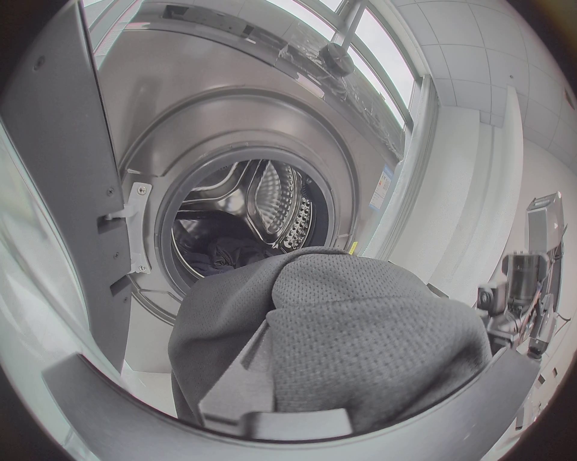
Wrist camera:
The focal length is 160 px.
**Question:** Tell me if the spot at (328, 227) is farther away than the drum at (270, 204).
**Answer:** Nope.

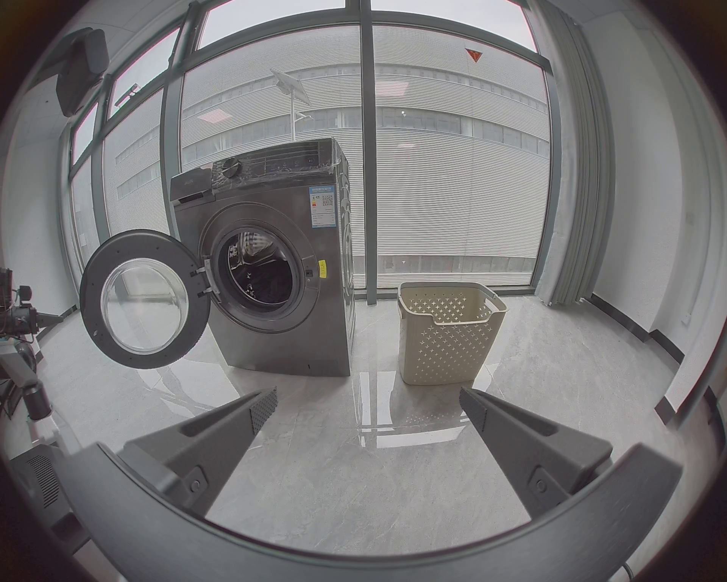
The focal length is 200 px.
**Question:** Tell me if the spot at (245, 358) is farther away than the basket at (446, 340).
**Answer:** Yep.

